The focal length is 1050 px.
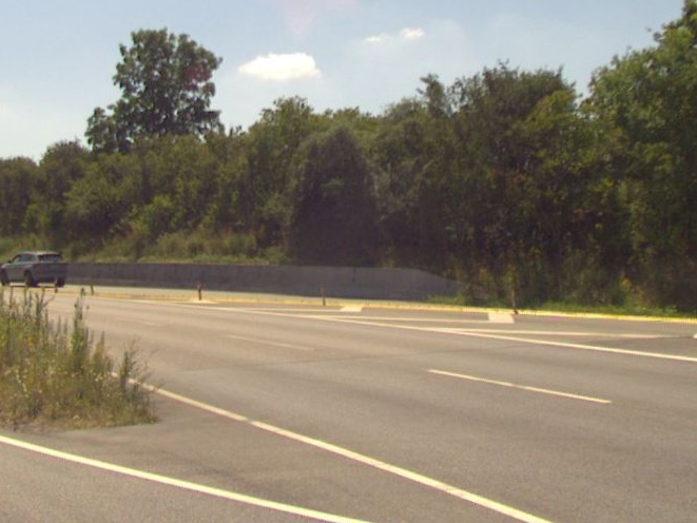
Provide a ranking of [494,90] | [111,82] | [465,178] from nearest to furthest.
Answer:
[465,178] < [494,90] < [111,82]

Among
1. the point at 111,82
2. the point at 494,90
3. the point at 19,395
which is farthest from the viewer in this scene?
the point at 111,82

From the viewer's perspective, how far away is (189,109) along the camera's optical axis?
63061 mm

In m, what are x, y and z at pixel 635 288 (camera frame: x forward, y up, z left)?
(33.78, -0.78, -8.61)

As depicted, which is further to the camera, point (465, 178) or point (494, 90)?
point (494, 90)

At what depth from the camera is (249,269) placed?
42030 mm

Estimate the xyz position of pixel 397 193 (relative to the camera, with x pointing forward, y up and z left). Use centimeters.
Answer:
(4046, 251, -173)

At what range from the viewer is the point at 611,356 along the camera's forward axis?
14.9 meters

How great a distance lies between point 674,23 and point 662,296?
9.13m

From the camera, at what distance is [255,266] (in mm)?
42087

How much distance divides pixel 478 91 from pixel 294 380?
82.3ft

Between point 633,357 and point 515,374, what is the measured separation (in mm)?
2537

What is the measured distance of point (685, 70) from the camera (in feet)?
107

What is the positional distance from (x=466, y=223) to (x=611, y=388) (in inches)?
1038

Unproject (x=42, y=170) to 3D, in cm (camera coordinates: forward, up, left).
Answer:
(5985, 517, 1796)

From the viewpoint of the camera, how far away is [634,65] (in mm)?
34447

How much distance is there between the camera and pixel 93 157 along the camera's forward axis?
5858 cm

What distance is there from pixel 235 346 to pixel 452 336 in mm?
3903

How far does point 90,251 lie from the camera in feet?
174

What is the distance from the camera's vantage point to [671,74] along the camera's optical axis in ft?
108

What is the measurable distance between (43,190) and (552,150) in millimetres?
39782

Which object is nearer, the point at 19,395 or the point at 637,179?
the point at 19,395
